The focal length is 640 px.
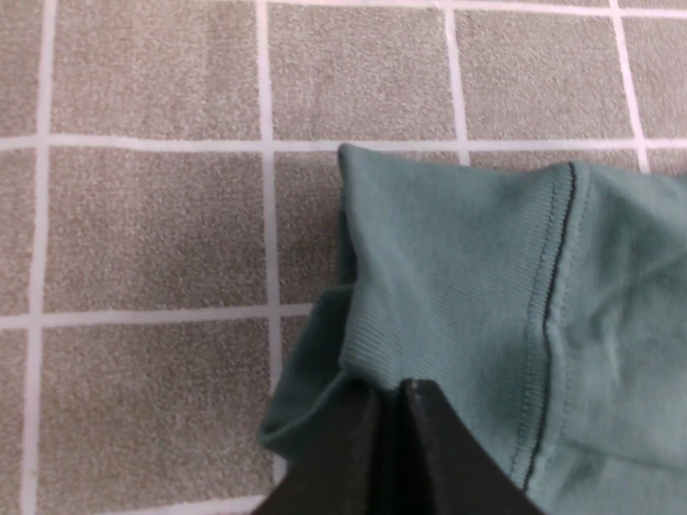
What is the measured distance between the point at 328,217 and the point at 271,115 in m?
0.027

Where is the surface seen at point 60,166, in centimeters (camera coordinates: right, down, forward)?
(-5.8, -1.9, 13.8)

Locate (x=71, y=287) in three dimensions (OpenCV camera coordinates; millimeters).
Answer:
(-54, 6, 133)

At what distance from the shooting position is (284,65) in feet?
0.491

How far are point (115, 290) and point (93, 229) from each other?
0.045 feet

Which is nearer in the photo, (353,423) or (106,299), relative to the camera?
(353,423)

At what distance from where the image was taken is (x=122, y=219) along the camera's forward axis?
0.451 ft

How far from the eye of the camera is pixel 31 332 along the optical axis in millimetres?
130

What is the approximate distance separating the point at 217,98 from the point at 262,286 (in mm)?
43

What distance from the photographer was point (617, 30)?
167 mm

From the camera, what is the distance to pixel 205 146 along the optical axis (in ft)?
0.469

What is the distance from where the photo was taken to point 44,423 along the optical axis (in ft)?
0.413

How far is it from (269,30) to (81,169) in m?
0.052

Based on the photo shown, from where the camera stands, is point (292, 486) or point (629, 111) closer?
point (292, 486)

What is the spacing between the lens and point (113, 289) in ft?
0.441

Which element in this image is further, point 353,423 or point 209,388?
point 209,388

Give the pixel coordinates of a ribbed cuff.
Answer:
(446, 272)

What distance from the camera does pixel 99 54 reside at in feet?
0.473
